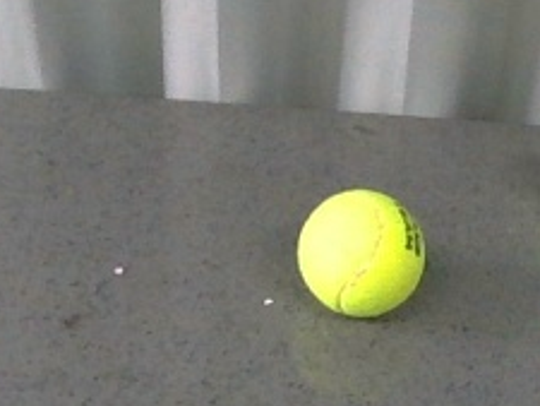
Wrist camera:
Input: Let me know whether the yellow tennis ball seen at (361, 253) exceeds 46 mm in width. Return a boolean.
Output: true
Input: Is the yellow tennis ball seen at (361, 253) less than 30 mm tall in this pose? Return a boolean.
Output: false
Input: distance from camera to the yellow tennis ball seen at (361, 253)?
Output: 481 mm
